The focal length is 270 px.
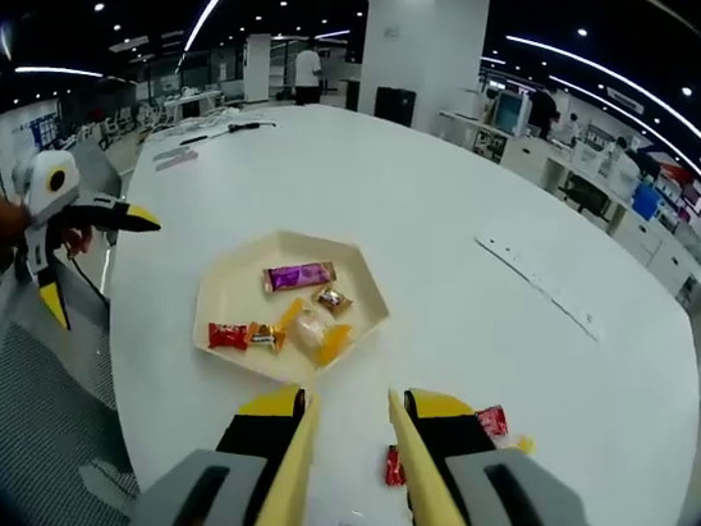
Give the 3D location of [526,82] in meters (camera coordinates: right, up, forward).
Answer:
(3.928, 4.174, 4.114)

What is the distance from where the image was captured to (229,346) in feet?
0.805

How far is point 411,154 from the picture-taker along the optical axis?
808 mm

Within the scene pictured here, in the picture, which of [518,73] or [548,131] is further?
[518,73]

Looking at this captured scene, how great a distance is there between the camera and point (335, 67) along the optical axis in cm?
531.6

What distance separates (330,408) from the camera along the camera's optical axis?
21.4 cm

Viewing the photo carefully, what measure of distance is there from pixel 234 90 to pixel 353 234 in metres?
6.512

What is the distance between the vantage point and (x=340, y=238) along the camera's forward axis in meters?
0.411

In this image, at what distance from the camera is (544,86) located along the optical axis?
385.2 cm

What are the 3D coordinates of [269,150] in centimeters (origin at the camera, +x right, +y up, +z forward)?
(-24.8, 34.4, 74.7)

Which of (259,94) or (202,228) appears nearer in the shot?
(202,228)

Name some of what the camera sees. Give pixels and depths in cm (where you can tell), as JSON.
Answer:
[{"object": "purple candy", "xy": [298, 274], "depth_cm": 31.1}, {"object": "flat strip", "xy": [541, 289], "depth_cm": 35.8}, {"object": "beige hexagonal tray", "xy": [228, 302], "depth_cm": 29.0}, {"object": "yellow-orange candy", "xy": [311, 333], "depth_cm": 24.4}, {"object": "grey mesh chair", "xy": [31, 411]}]

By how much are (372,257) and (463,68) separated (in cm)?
333.2

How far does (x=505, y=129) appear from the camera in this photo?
1.883 meters

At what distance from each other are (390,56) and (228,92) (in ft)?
14.204

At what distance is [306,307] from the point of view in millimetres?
278

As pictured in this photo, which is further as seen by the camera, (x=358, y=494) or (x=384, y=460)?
(x=384, y=460)

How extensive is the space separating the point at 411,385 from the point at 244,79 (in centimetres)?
675.2
